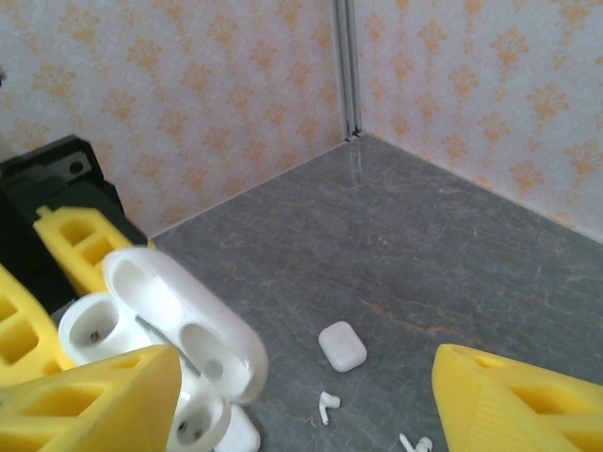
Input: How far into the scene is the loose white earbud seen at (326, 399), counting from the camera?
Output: 39.6 centimeters
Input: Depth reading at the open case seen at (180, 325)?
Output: 10.4 centimeters
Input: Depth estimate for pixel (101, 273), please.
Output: 12.8 centimeters
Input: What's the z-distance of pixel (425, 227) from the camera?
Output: 59.0 centimeters
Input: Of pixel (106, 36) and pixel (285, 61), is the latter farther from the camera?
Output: yep
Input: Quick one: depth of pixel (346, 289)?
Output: 52.1 centimeters
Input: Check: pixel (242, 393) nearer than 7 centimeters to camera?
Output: nope
